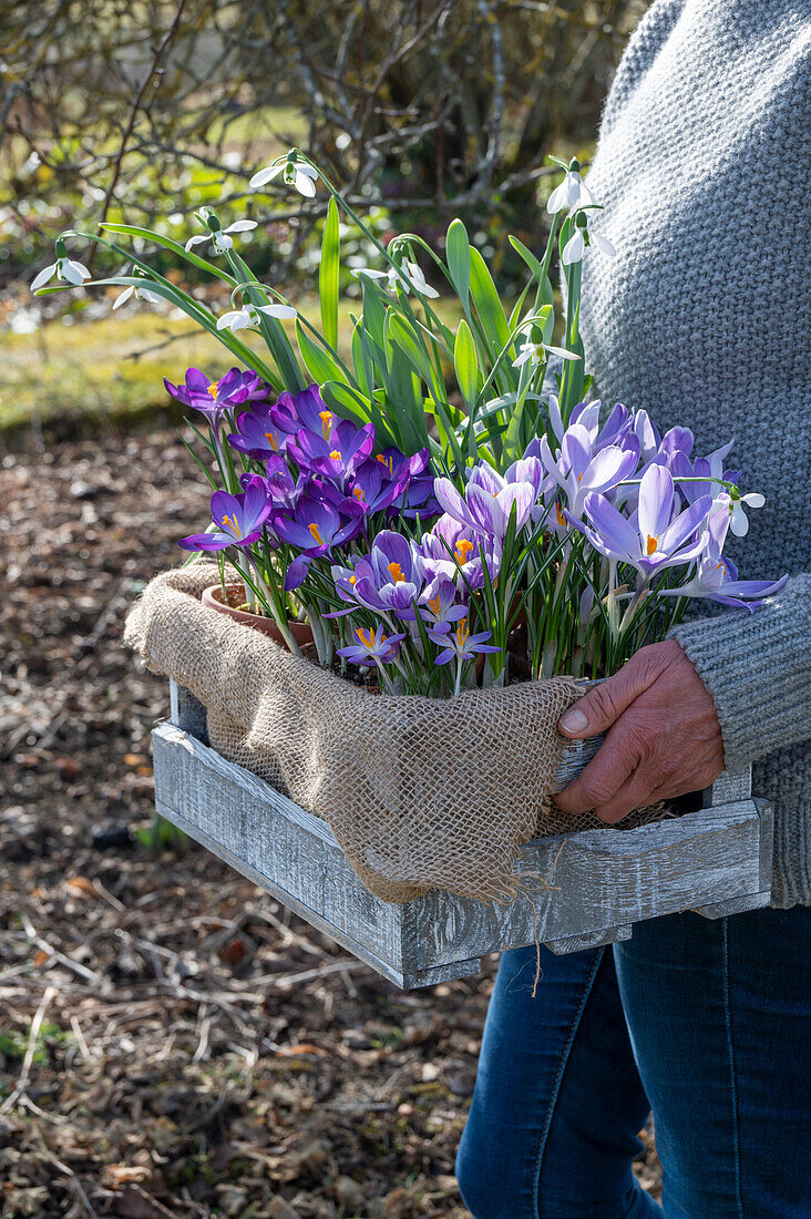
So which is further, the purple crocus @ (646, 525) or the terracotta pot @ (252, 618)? The terracotta pot
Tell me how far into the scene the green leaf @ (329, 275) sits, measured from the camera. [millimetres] About 1258 mm
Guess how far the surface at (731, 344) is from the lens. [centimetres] About 125.7 cm
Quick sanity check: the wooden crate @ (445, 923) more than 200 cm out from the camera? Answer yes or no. No
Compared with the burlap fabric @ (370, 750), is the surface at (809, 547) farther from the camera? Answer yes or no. Yes
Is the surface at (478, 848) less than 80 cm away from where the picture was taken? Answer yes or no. No
